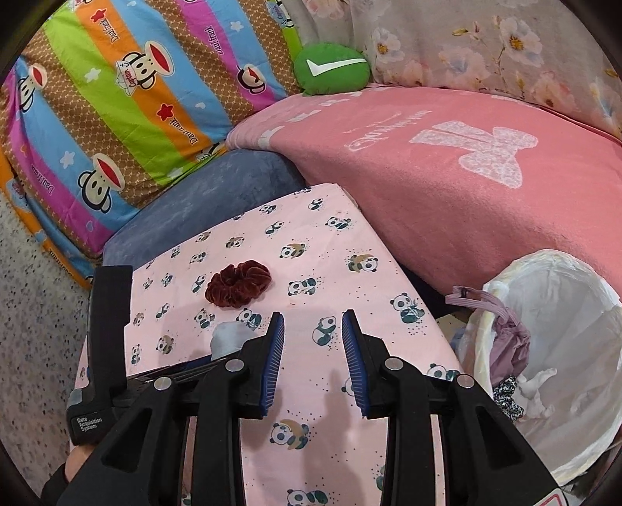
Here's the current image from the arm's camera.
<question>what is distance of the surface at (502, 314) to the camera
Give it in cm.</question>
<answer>around 16.4 centimeters</answer>
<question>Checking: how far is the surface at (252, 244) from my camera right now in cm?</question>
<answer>around 35.9 centimeters</answer>
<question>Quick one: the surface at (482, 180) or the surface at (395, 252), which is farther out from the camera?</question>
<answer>the surface at (395, 252)</answer>
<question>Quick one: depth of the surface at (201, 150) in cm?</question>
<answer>around 83.7 centimeters</answer>
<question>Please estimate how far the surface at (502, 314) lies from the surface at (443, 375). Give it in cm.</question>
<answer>around 7.7 centimeters</answer>
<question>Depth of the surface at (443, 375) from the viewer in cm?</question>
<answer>around 16.4 centimeters</answer>
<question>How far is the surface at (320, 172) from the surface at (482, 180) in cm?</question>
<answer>around 36.3 centimeters</answer>
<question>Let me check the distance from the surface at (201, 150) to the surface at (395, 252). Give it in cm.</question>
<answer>around 84.7 centimeters</answer>
